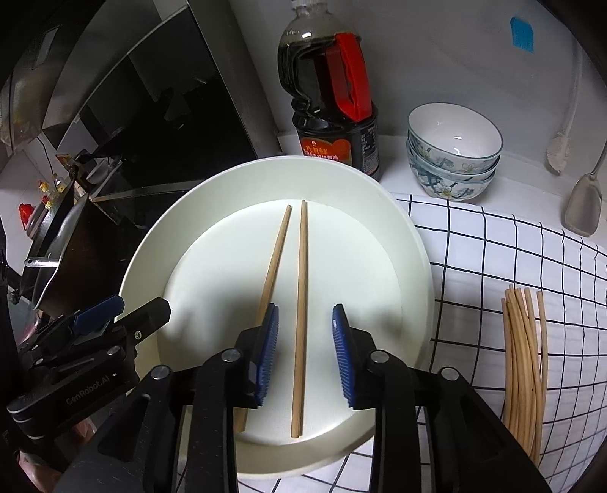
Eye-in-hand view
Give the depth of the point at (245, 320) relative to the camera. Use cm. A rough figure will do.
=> 21 cm
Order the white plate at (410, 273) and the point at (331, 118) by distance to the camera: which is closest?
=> the white plate at (410, 273)
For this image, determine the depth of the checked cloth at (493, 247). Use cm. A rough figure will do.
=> 20 cm
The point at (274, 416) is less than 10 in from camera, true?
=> yep
